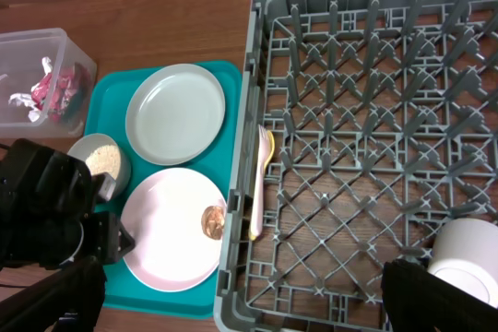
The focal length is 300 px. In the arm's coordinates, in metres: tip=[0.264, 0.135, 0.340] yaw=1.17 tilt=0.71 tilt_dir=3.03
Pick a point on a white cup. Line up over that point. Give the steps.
White cup: pixel (476, 261)
Spot straight below the gripper: (301, 247)
Gap right in the picture ~ 0.162 m
Gap up in the picture ~ -0.008 m
Picture right, in the arm's axes = (cos(yaw), sin(yaw)) = (cos(1.17), sin(1.17)) = (0.390, 0.921)
Picture up, in the arm's axes = (-sin(yaw), cos(yaw)) = (-0.921, 0.390)
Move = gap right * picture right + gap up * picture up = 0.162 * (0.390, 0.921) + (-0.008) * (-0.921, 0.390) = (0.071, 0.146) m
Target = tip + move = (0.264, 0.135) + (0.071, 0.146) = (0.335, 0.281) m
Distance to move = sqrt(0.071**2 + 0.146**2) = 0.162 m
Lined up before moving (within 0.02 m)? 0.162 >= 0.02, so no
